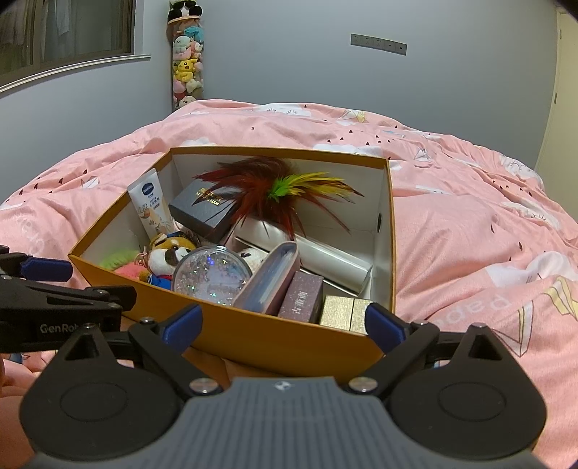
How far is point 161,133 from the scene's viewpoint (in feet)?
1.89

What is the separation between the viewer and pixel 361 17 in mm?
1455

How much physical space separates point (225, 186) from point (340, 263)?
168 mm

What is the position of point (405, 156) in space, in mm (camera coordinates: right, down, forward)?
(353, -252, 713)

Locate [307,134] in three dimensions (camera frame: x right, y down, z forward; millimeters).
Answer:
(58, -274, 656)

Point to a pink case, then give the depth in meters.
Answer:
(271, 278), 0.199 meters

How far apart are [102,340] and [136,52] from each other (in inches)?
89.58

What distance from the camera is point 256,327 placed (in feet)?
0.57

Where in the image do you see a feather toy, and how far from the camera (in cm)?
(275, 184), 31.8 cm

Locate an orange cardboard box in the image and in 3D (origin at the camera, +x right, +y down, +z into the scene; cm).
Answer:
(275, 343), at (-0.7, 7.2, 18.3)

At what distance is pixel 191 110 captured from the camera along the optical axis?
1.07 m

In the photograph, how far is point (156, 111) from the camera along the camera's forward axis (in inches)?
73.16

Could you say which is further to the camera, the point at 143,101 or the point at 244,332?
the point at 143,101

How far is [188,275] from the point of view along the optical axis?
0.712ft

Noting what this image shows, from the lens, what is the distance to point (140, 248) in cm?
32.0

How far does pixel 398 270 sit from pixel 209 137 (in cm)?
51.9

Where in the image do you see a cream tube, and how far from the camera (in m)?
[152, 206], 0.318 m

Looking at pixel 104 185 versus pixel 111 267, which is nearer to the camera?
pixel 111 267

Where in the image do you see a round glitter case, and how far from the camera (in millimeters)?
(211, 271), 221 millimeters

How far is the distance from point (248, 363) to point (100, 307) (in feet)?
0.52

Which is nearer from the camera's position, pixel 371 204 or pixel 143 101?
pixel 371 204

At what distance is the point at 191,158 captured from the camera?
0.36 meters
